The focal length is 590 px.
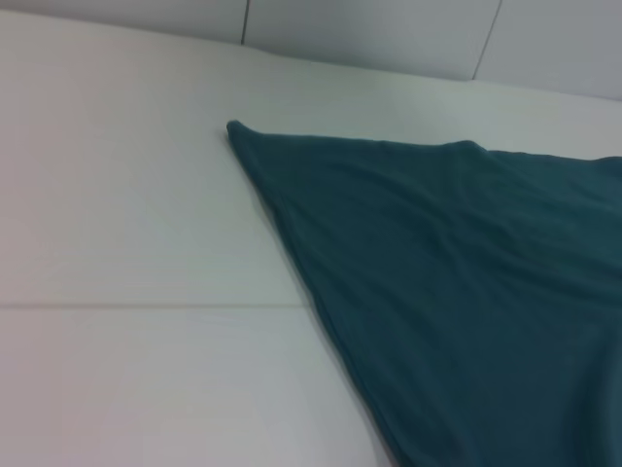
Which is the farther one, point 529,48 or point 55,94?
point 529,48

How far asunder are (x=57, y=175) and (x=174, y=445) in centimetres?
26.7

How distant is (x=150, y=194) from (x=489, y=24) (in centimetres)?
71.0

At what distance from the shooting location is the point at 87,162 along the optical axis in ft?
1.624

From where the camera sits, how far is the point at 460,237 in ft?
1.696

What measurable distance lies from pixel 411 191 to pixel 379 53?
1.440 feet

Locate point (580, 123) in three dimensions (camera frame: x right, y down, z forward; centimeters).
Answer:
(42.8, -17.8, 92.9)

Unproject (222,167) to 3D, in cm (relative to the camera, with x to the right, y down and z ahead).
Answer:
(-7.6, -6.4, 54.2)

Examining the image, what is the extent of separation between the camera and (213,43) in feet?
2.819

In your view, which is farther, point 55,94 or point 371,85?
point 371,85

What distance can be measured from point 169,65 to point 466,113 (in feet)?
1.350

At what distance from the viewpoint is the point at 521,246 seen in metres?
0.527

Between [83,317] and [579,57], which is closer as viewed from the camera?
[83,317]

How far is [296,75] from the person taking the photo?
82.3 centimetres

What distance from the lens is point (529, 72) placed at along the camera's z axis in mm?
1027

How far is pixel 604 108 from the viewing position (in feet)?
3.419

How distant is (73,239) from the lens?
0.404 metres

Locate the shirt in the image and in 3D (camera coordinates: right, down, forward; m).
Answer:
(466,291), at (0.122, 0.041, 0.451)
